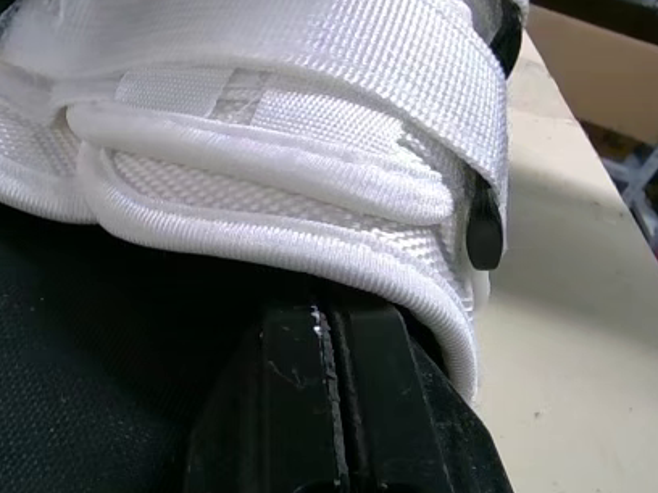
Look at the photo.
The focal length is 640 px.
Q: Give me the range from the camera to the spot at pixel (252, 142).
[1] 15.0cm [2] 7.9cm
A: [2]
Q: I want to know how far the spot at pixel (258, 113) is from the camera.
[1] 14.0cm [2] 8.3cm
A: [2]
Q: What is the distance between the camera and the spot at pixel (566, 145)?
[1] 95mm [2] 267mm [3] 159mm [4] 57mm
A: [2]
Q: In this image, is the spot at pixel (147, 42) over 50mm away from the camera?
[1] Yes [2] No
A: [1]
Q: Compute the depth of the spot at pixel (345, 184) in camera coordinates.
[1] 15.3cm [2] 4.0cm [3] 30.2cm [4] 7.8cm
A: [4]
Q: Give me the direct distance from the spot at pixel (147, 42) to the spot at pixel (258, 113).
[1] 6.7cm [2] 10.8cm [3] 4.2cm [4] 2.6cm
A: [4]
